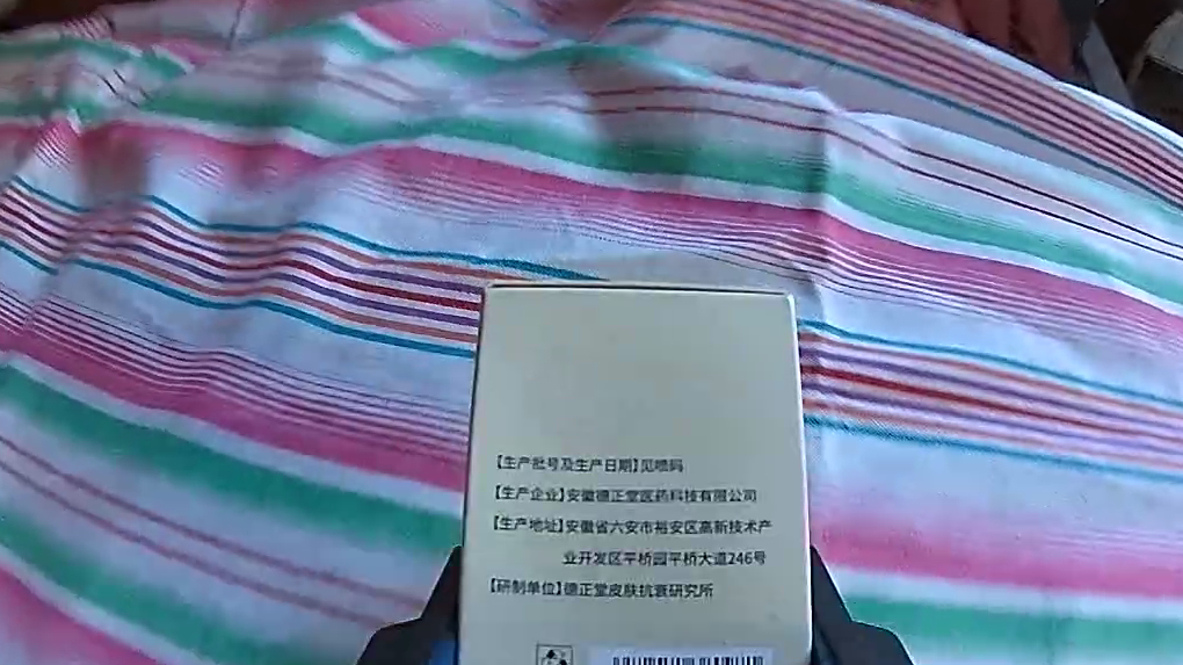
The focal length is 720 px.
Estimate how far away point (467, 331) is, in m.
0.203
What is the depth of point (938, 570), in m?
0.174
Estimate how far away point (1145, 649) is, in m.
0.161
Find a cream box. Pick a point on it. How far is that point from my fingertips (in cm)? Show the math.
Where the fingertips would meet: pixel (637, 572), depth ≈ 12.9 cm
Cream box: pixel (632, 586), depth ≈ 8.5 cm
Forward = object depth − fingertip depth = 8.5 − 12.9 = -4.4 cm
Right of the fingertips ≈ -0.1 cm
Down from the fingertips ≈ -1.1 cm
Distance = √(forward² + right² + down²) = √((-4.4)² + (-0.1)² + (-1.1)²) = 4.5 cm
